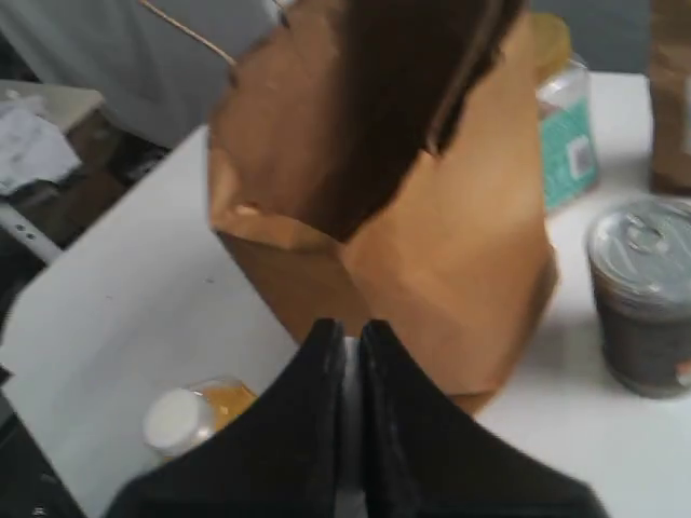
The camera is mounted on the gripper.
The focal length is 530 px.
Prompt: What's the depth to the spot at (610, 502)? Tell me briefly.
Response: The depth is 34.7cm.

Prompt: If I drew a straight line from the spot at (239, 257) to the spot at (241, 99), how long would it be? Tell me briefly.
Response: About 11.2cm, straight-line.

Prompt: Judge whether the spot at (241, 99) lies more than 24cm away from the camera.
Response: Yes

